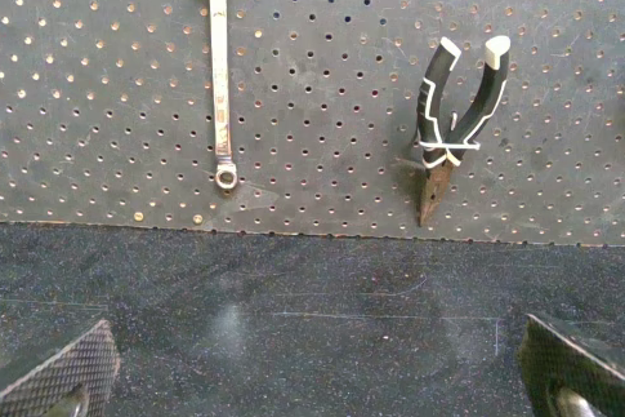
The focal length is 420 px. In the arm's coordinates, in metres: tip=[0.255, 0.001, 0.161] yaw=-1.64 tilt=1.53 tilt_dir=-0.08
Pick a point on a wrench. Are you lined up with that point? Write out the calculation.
Wrench: at (222, 156)
Spot straight below the gripper: below the image
Gap right in the image: about -0.080 m
Gap up in the image: about 0.246 m
Image right, in the arm's axes = (cos(yaw), sin(yaw)) = (cos(-1.64), sin(-1.64)) = (-0.069, -0.998)
Image up, in the arm's axes = (-sin(yaw), cos(yaw)) = (0.998, -0.069)
Move = gap right * image right + gap up * image up = -0.080 * (-0.069, -0.998) + 0.246 * (0.998, -0.069) = (0.251, 0.063) m
New position = tip + move = (0.255, 0.001) + (0.251, 0.063) = (0.506, 0.064) m
Distance to move = sqrt(0.251^2 + 0.063^2) = 0.259 m
Lined up (within 0.02 m)? 0.259 >= 0.02, so no
